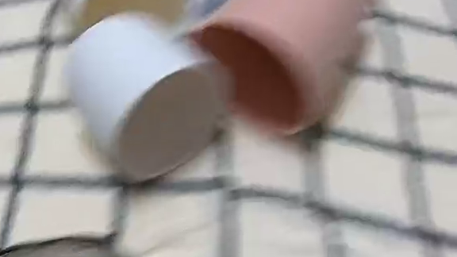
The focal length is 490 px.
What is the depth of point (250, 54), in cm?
25.1
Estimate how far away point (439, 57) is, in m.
0.285
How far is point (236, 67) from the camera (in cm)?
25.6
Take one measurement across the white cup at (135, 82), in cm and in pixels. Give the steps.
True size ≈ 8.6 cm
Edge pixels: (86, 29), (199, 152)
Apparent size = √((199 − 86)² + (152 − 29)²) = 167 px
